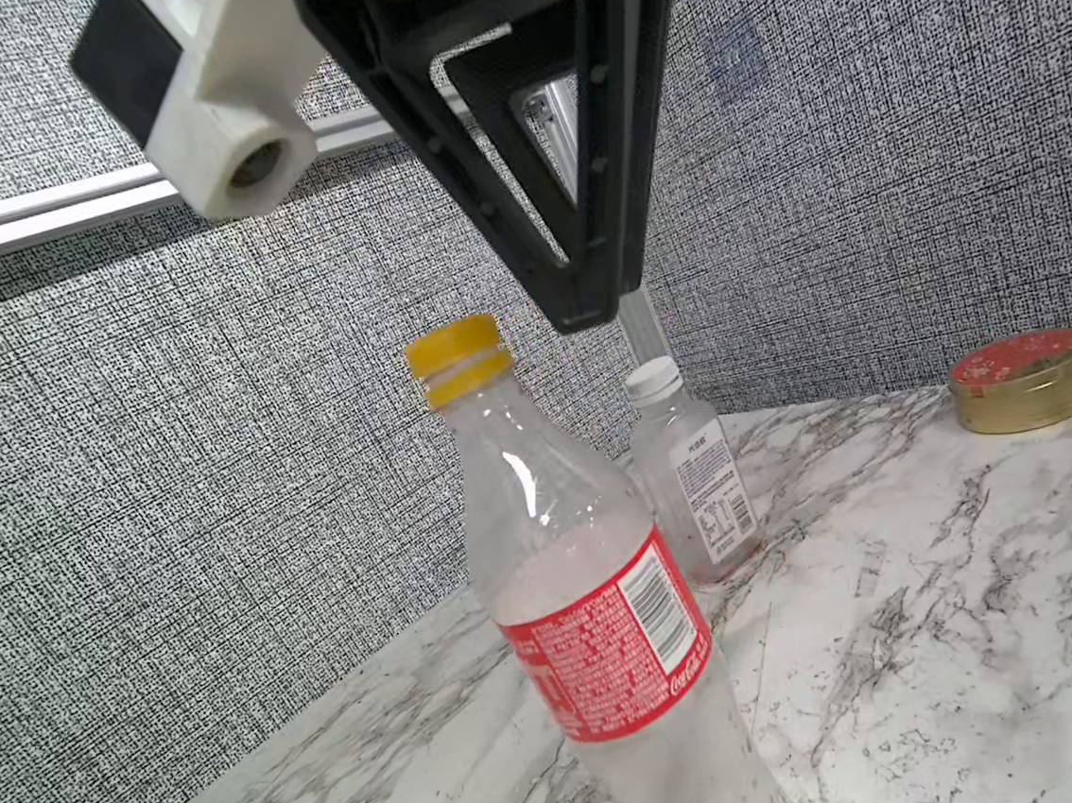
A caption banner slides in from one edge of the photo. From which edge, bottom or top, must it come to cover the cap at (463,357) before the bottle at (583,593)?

Top.

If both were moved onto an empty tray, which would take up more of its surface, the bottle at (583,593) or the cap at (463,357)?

The bottle.

